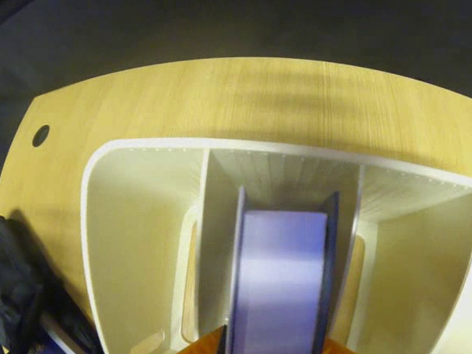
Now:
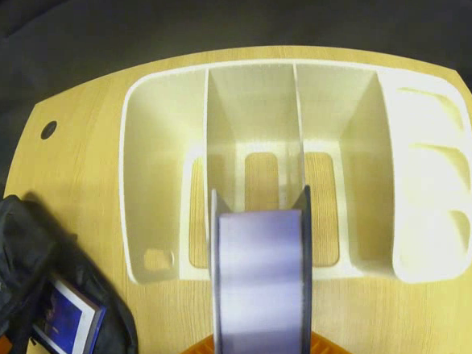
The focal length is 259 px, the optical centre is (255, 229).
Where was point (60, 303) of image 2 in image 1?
[50, 343]
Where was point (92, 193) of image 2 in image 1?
[79, 231]
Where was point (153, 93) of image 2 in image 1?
[126, 164]
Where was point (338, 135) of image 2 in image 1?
[383, 218]
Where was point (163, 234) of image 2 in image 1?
[150, 317]
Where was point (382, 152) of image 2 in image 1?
[432, 303]
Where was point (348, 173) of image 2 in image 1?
[380, 268]
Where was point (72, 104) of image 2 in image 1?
[67, 108]
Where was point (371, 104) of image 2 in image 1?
[448, 227]
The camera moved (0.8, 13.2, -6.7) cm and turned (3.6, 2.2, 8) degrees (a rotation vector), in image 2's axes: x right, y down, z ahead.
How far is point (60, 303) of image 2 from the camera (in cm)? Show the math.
In image 1: (50, 343)
Lens distortion: too large to triangulate
Depth by eye ≈ 31.6 cm
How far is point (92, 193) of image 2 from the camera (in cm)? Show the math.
In image 1: (79, 231)
Lens distortion: too large to triangulate
Depth by eye ≈ 38.0 cm
